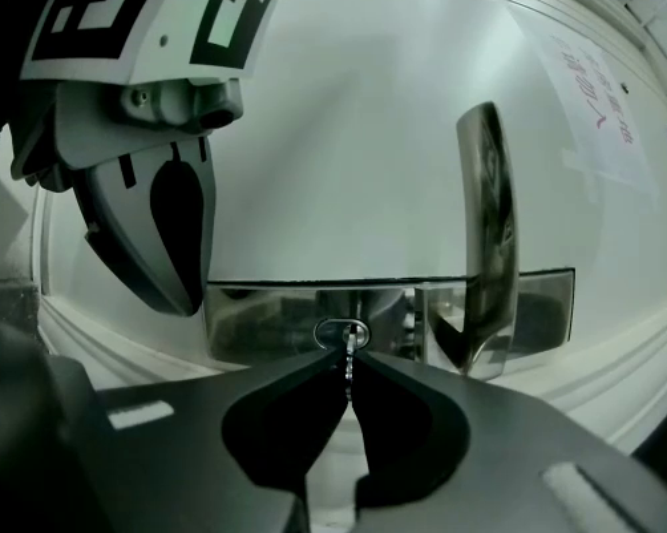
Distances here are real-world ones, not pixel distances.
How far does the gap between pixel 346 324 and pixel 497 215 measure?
11.0 centimetres

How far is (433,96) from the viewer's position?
0.123 metres

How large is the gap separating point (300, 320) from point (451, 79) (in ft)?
0.802

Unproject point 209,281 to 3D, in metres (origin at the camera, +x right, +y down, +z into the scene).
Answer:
(-0.113, 0.014, 0.171)

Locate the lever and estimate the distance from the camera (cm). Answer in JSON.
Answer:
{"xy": [486, 235], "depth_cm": 7.0}

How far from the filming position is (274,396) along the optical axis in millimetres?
68

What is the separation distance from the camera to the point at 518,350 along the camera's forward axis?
0.378 feet

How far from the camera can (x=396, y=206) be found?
0.450ft

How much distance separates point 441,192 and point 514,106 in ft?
0.411

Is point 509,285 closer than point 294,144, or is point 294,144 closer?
point 509,285

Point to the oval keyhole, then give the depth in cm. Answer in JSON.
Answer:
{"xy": [340, 334], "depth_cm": 13.6}

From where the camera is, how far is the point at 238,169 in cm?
16.1

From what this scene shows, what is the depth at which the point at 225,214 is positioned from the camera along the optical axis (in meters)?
0.165

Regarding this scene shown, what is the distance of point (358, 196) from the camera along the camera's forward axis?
0.467 feet

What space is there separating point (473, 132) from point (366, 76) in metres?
0.131

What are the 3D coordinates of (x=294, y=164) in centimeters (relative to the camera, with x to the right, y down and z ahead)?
(-3.3, -8.2, 15.0)

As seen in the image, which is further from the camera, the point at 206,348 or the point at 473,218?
the point at 206,348

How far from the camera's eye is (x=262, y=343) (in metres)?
0.152

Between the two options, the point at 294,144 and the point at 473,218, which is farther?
the point at 294,144
